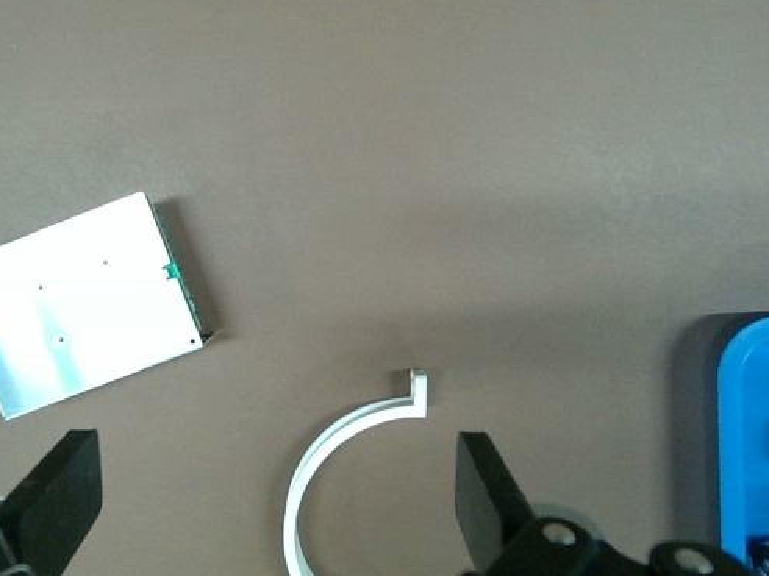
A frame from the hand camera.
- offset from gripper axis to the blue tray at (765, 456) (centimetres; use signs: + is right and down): [30.2, 10.1]
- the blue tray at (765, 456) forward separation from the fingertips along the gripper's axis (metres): 0.219
